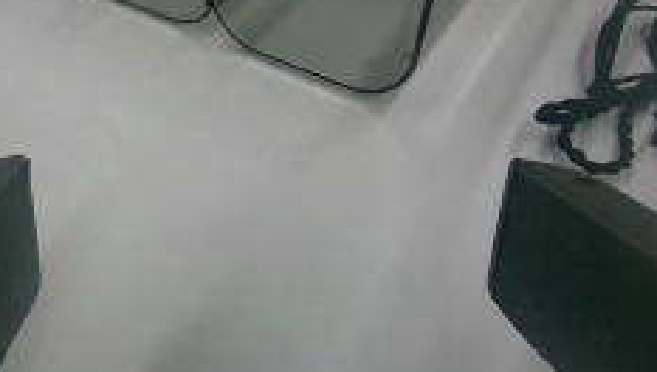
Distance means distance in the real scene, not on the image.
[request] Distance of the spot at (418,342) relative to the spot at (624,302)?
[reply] 0.058 metres
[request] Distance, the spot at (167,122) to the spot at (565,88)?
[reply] 0.106 metres
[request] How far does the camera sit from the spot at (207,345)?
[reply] 0.120 metres
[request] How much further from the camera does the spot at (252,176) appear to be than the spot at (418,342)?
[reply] 0.025 metres
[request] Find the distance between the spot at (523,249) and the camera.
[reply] 0.087 metres
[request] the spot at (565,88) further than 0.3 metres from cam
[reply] No
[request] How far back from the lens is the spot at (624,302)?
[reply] 0.071 metres
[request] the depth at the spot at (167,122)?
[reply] 0.159 metres
